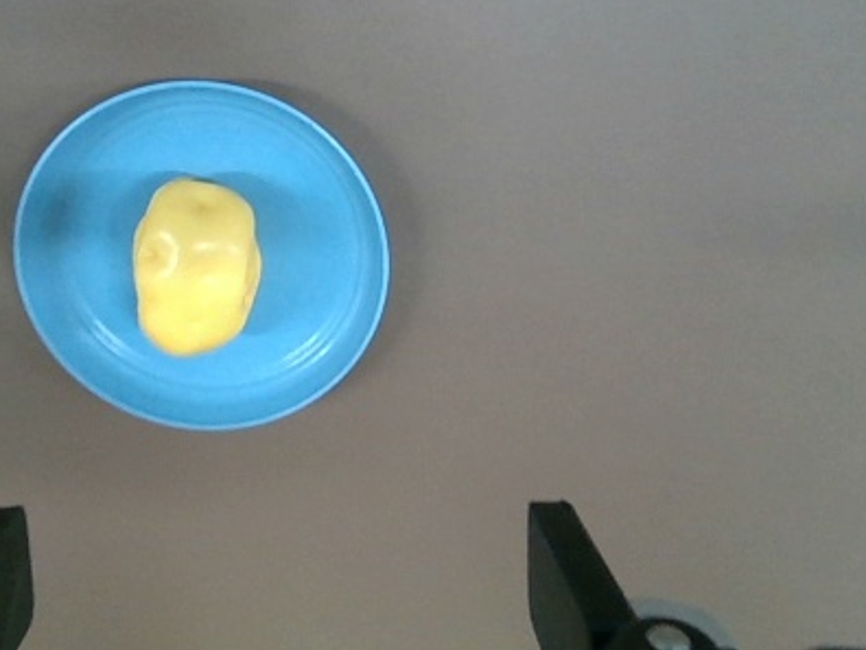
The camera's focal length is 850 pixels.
To reach the plate at (235, 136), how far do I go left or right, up or down, forward or back? Reply in plain English. To get to the plate at (235, 136): 2 inches left, 3 inches up and 11 inches forward.
